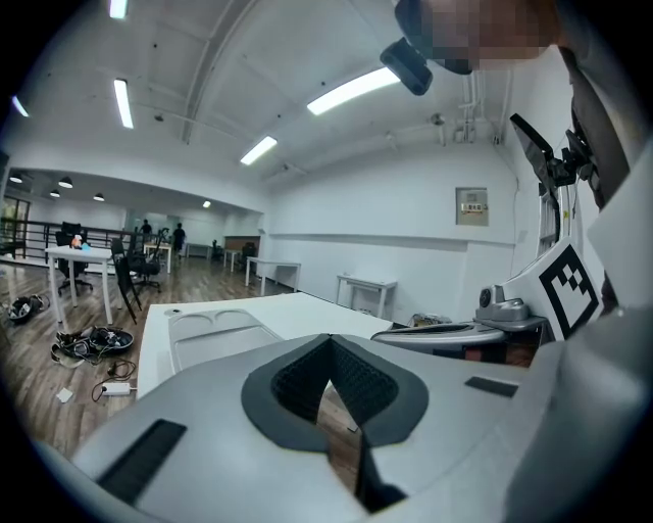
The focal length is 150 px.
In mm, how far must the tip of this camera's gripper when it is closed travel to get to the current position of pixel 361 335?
452

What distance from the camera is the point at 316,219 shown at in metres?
3.319

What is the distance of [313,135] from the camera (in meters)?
2.512

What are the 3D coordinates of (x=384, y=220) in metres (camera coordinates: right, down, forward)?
(0.893, -0.625, 2.400)

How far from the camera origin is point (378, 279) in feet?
8.204

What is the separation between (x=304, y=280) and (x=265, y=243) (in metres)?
1.949

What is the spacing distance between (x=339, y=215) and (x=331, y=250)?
73.4 cm

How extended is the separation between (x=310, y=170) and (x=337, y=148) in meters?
1.048

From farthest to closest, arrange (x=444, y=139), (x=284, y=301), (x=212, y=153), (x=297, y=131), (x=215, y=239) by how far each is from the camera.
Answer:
(x=215, y=239), (x=212, y=153), (x=297, y=131), (x=444, y=139), (x=284, y=301)

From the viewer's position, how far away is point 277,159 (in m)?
3.358

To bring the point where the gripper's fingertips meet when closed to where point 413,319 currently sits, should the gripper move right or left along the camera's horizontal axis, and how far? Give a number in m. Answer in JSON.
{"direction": "right", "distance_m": 1.202}

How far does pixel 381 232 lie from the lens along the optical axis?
2.430 meters

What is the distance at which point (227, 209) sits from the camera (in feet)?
16.962

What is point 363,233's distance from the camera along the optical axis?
2.623 metres

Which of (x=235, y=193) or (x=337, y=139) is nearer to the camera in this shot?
(x=337, y=139)

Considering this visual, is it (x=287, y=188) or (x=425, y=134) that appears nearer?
(x=425, y=134)

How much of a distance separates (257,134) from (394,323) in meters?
4.426

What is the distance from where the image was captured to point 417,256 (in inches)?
84.16

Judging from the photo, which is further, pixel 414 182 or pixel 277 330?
pixel 414 182

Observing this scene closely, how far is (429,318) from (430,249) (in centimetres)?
96.7

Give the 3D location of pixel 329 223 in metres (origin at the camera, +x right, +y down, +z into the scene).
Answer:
(-0.001, -0.722, 3.105)

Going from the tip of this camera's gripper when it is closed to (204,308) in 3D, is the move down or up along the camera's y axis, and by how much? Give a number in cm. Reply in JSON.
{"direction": "down", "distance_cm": 14.1}

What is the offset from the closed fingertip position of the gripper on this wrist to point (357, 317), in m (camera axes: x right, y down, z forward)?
(0.121, 0.212, 0.561)

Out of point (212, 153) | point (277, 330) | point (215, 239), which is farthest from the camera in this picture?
point (215, 239)

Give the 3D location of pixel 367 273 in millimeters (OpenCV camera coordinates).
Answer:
(671, 254, 2633)

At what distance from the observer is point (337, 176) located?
300.9cm

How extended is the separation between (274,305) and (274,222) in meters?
4.083
